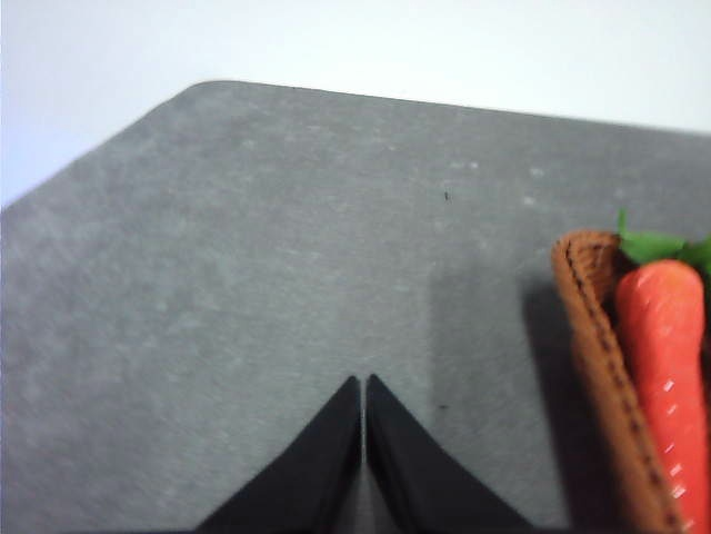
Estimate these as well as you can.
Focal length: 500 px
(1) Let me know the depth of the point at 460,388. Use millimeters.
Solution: Depth: 284 millimeters.
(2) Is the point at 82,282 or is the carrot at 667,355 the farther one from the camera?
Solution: The point at 82,282 is the more distant one.
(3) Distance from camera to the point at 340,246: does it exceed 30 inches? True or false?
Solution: false
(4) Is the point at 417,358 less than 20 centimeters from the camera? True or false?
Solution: false
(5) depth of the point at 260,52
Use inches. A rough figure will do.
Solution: Around 28 inches.
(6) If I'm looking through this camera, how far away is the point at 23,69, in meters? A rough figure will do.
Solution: 0.76 meters from the camera.
